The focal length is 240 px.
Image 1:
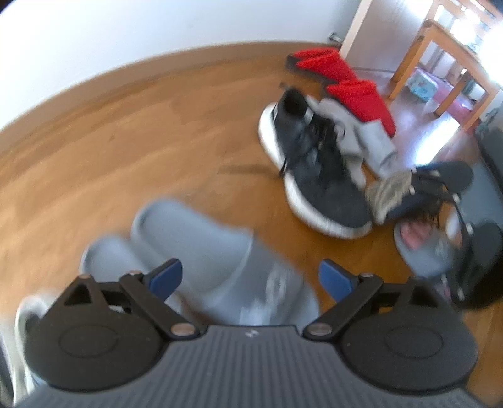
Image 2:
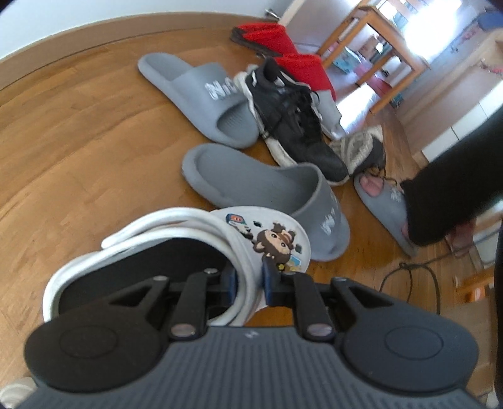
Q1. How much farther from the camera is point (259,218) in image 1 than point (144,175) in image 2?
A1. 6.6cm

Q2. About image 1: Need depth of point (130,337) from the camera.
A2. roughly 5.2cm

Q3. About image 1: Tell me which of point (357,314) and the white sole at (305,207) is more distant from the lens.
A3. the white sole at (305,207)

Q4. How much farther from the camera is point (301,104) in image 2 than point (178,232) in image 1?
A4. 6.1cm

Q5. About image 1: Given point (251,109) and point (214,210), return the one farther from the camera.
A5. point (251,109)

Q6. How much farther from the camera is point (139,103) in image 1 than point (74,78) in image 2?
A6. 13.7cm

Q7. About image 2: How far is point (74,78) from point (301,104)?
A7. roughly 34.8cm

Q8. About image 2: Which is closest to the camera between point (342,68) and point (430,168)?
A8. point (430,168)

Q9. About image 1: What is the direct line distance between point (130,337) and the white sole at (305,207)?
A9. roughly 25.3cm

